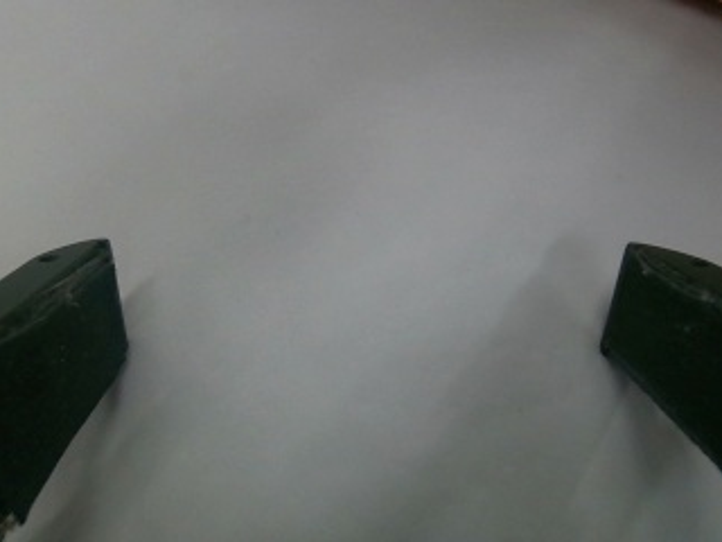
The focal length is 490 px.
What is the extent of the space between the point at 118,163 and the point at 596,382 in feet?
0.367

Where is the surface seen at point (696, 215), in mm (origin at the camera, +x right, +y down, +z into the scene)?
(75, -12, 114)

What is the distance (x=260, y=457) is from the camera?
8.7cm

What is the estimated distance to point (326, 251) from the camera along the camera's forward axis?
0.104 metres

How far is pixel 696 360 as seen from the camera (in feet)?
0.227

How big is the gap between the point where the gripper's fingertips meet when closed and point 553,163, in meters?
0.050

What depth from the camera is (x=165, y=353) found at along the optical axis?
93mm

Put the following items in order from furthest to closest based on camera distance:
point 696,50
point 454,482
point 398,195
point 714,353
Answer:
point 696,50
point 398,195
point 454,482
point 714,353

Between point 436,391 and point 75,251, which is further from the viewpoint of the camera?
point 436,391

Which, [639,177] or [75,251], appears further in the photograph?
[639,177]

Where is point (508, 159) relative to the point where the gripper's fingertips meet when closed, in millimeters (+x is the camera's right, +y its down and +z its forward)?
(31, -28, 5)

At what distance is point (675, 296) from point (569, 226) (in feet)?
0.143

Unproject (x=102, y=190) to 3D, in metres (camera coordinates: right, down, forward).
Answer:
(-0.058, -0.018, 0.106)

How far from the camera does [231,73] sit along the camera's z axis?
0.396 feet

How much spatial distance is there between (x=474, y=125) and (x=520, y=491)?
3.17 inches

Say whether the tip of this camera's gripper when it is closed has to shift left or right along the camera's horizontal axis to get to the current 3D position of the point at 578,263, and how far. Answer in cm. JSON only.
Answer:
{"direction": "right", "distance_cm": 4.3}

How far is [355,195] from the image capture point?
0.361ft

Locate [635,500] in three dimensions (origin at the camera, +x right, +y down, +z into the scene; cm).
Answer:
(4.9, 4.1, 9.0)

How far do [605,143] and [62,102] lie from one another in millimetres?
132

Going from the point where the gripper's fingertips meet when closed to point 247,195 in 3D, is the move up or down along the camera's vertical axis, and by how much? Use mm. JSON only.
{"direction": "up", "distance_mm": 19}

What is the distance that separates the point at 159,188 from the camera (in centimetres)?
10.7

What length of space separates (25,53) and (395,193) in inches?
3.99

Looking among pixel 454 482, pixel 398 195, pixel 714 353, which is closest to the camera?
pixel 714 353

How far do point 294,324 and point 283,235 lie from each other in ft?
0.065

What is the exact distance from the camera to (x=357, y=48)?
0.127m

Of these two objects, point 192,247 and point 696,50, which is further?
point 696,50

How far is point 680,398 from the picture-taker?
0.239 feet
